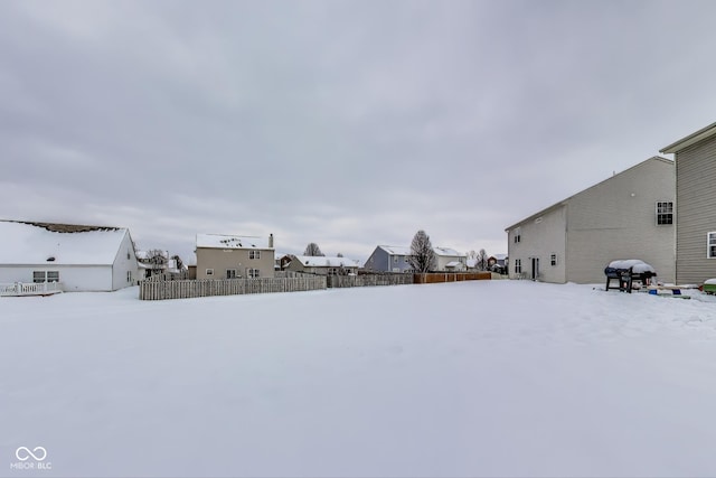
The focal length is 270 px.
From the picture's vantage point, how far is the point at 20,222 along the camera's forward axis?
21125 millimetres

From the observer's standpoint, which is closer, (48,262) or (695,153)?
(695,153)

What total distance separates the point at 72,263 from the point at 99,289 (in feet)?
8.20

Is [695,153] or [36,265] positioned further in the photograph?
[36,265]

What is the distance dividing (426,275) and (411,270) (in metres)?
23.6

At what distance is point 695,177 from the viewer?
12016 millimetres

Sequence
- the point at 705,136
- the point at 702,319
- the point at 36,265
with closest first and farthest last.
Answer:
the point at 702,319
the point at 705,136
the point at 36,265

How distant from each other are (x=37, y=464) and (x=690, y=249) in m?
20.5

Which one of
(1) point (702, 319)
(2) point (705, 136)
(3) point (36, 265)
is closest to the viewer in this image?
(1) point (702, 319)

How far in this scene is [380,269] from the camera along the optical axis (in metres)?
51.8

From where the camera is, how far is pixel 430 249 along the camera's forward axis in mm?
48625

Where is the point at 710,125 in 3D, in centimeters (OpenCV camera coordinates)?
(1379, -441, 1060)

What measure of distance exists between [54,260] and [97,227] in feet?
14.1

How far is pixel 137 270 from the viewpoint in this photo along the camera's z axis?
27844 mm

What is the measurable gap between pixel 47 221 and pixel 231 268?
1424 centimetres

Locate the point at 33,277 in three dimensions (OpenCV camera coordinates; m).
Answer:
(-22.55, 2.64, 18.83)

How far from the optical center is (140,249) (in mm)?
75312

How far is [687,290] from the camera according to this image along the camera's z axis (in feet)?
39.9

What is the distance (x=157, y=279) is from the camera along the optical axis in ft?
71.1

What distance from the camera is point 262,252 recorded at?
98.2 feet

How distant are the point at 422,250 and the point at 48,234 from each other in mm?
45104

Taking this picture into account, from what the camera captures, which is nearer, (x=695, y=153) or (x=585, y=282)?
(x=695, y=153)

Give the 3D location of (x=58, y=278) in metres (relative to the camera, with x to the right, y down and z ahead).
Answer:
(-21.45, 2.81, 19.45)
